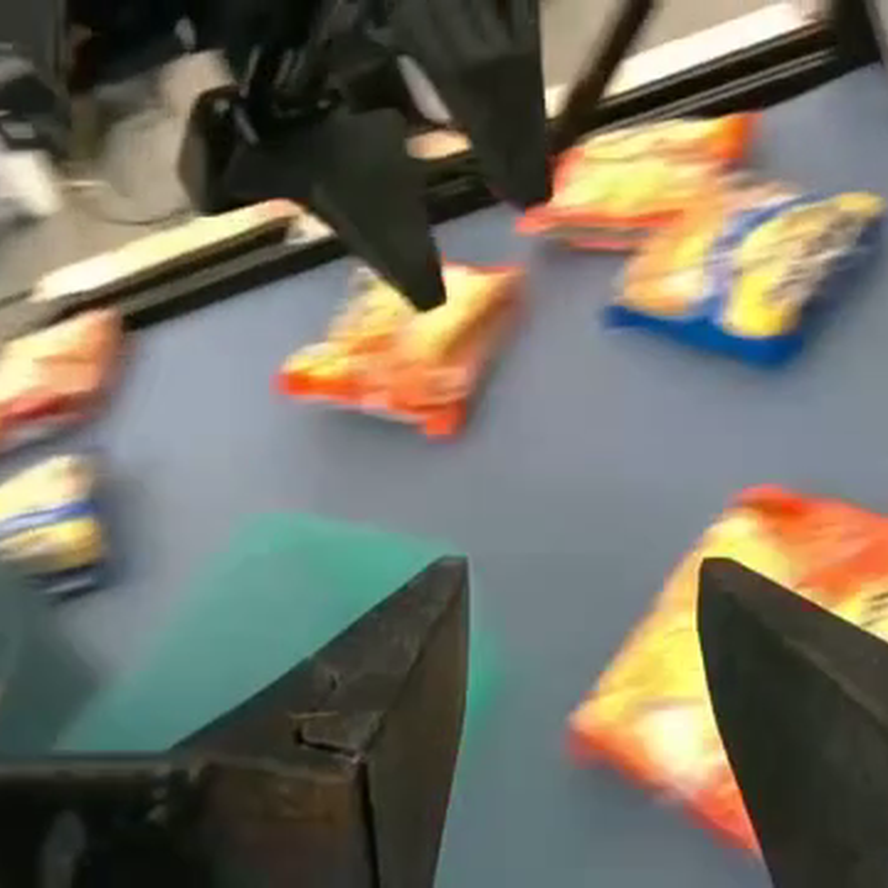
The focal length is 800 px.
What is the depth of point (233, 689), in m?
0.361
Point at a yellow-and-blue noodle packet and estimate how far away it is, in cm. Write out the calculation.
Position in the image: (738, 275)
Endpoints: (654, 237), (848, 287)
Span in the image = √((848 - 654)² + (287 - 237)²) = 200 px
Real span ≈ 10.8 cm
Depth = focal length · real span / span in the image = 800 · 10.8 / 200 = 43.2 cm
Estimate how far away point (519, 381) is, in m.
0.464
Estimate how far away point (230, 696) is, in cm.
36.0
